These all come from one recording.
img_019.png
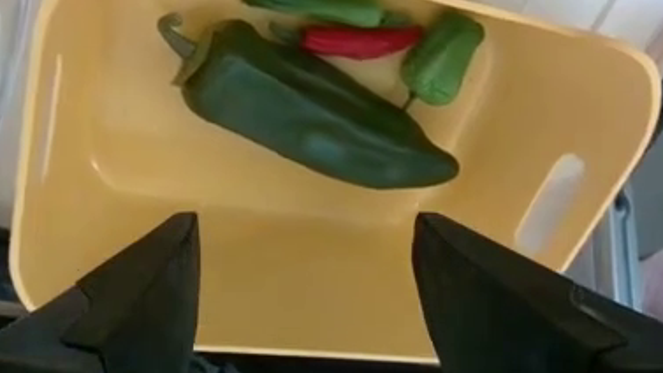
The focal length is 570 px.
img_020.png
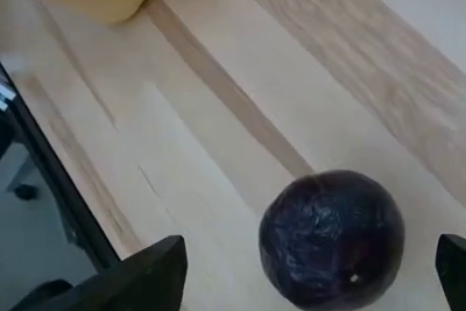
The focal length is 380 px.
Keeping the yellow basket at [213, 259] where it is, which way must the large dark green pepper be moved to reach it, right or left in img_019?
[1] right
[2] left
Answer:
2
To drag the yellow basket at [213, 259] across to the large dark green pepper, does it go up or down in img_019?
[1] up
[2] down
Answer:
1
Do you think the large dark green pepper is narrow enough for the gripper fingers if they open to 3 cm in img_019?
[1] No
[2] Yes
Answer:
1
